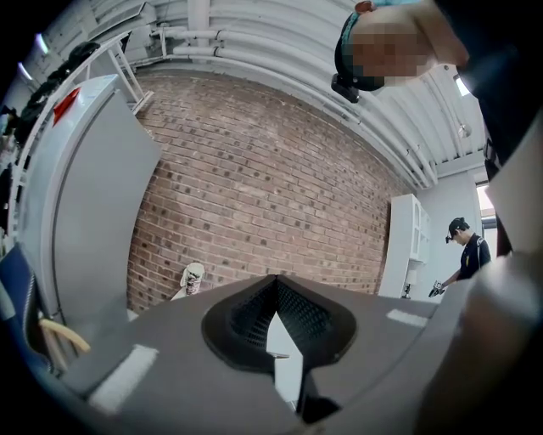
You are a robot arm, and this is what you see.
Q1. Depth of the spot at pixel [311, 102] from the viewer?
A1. 1014 mm

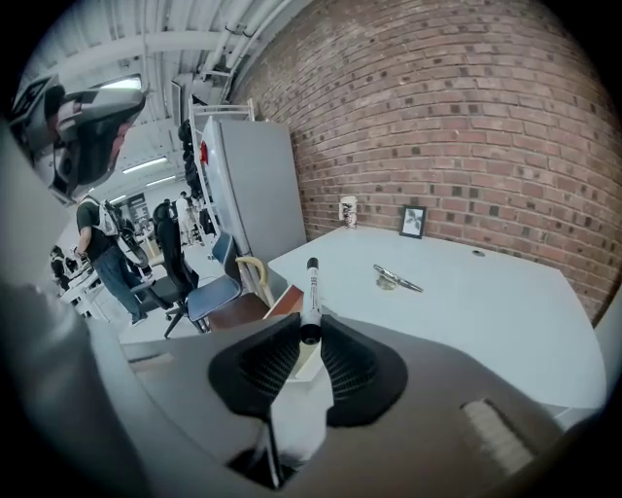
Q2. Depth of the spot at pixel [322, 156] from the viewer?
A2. 861 mm

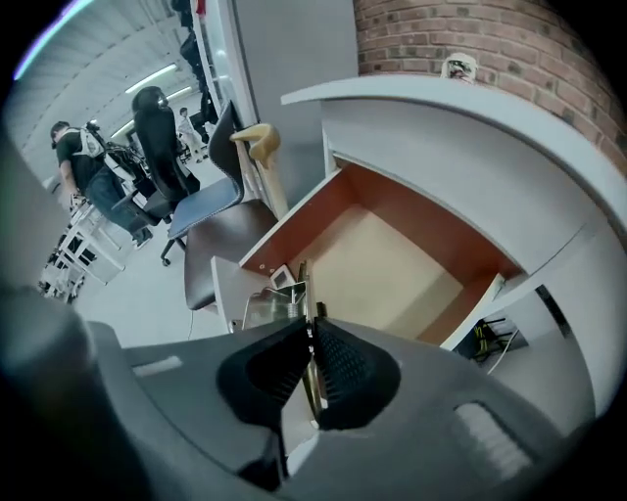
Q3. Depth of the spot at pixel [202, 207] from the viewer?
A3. 573 mm

